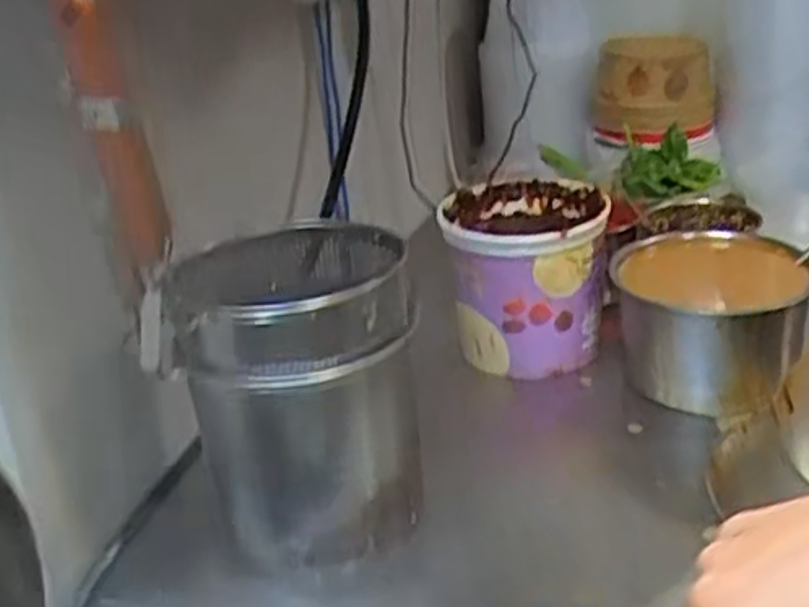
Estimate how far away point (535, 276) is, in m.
0.827
